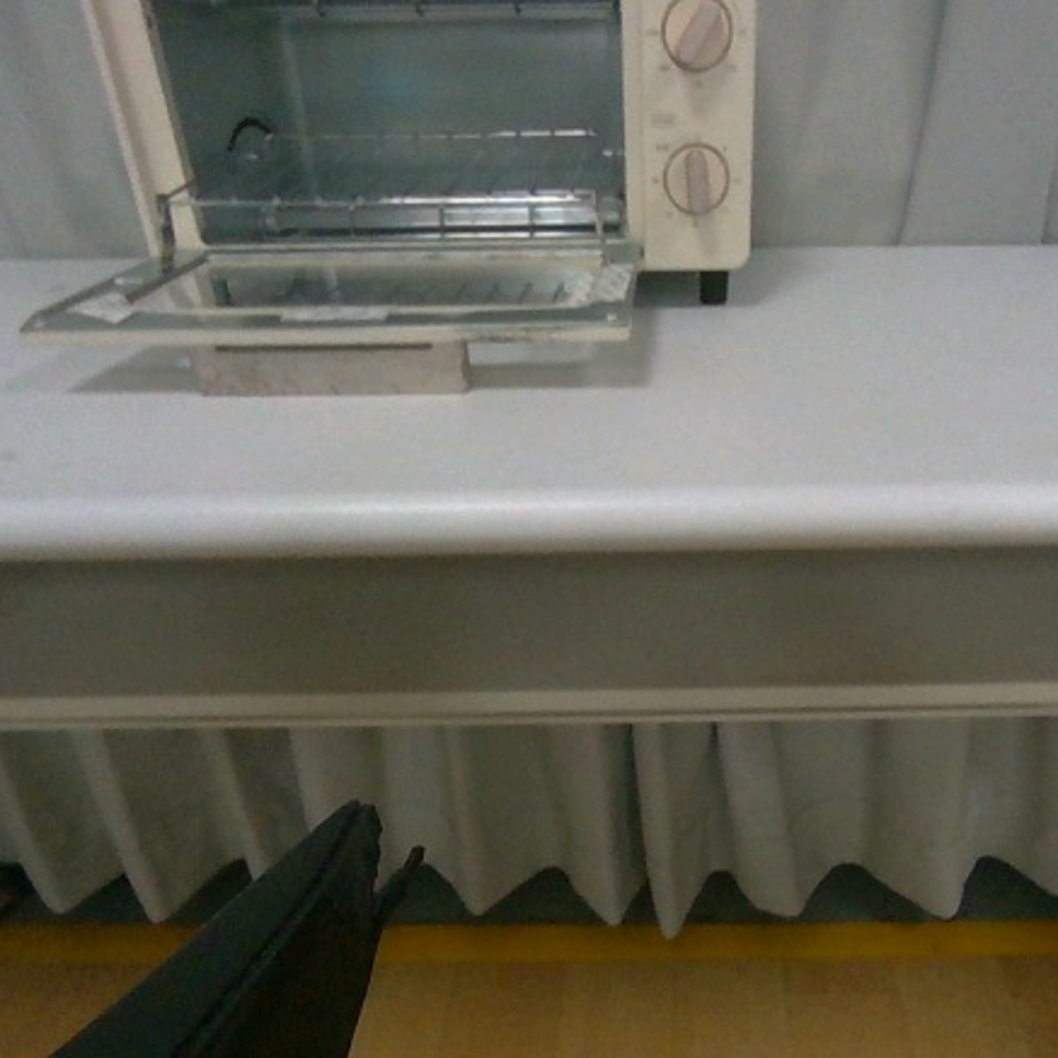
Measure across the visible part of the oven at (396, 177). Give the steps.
Physical size ≈ 35.0 cm
Edges: (131, 177), (749, 177)
Apparent size = 749 - 131 = 618 px
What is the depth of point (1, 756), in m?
0.882
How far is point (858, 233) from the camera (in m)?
0.725
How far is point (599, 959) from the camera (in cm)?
92.3
